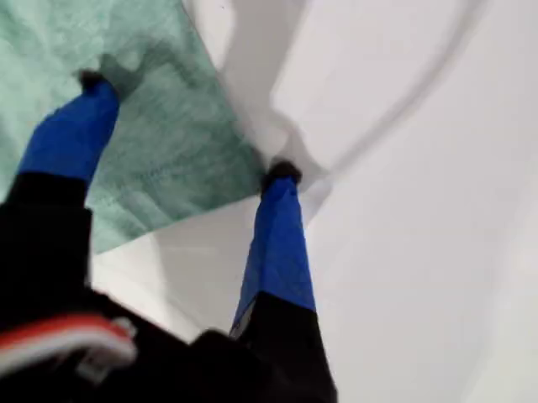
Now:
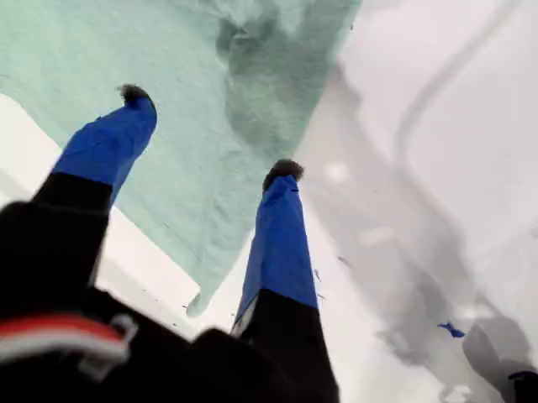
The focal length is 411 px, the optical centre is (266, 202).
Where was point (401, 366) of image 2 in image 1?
out of view
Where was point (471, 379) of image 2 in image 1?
out of view
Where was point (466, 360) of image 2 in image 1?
out of view
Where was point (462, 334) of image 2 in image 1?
out of view
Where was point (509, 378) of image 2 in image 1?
out of view
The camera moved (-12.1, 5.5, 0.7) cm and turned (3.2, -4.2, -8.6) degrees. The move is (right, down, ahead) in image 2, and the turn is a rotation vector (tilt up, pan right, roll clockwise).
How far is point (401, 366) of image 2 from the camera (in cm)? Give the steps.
Match in image 1: out of view, so can't triangulate
Depth by eye: about 24.4 cm
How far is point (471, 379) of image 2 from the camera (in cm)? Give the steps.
Match in image 1: out of view, so can't triangulate
Depth by eye: about 22.9 cm
